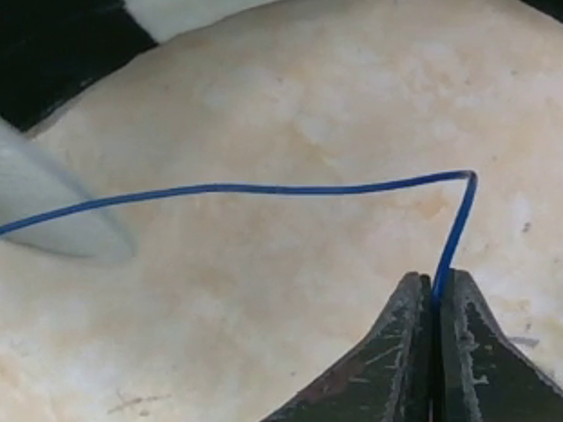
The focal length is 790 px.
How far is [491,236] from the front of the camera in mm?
439

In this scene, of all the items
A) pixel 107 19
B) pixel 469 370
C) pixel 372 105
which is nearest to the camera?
pixel 469 370

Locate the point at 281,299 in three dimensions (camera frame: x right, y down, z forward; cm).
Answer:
(0.2, 4.9, 44.4)

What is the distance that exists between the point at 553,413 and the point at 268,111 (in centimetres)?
39.3

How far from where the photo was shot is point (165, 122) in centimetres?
46.6

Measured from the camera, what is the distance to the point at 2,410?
1.472 ft

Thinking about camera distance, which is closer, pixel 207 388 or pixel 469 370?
pixel 469 370

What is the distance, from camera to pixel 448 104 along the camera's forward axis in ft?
1.49

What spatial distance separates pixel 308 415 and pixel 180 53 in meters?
0.41

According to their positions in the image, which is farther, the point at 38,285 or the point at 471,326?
the point at 38,285

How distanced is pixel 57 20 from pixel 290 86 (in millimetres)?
125

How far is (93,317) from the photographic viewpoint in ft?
1.48

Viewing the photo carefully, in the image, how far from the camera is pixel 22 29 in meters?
0.43

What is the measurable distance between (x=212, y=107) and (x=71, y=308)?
132 mm

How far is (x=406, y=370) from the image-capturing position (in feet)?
0.31

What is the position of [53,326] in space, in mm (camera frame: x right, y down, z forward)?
(-116, 61, 453)

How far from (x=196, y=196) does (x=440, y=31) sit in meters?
0.17

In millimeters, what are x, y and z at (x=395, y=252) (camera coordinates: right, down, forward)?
(65, 24, 443)

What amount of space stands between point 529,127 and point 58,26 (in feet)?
0.86

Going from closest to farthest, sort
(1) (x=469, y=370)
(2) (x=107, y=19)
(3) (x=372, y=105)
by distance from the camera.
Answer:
(1) (x=469, y=370)
(2) (x=107, y=19)
(3) (x=372, y=105)

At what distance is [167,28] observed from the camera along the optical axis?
0.44 metres

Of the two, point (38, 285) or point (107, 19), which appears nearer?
point (107, 19)

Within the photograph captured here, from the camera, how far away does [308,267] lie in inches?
17.56
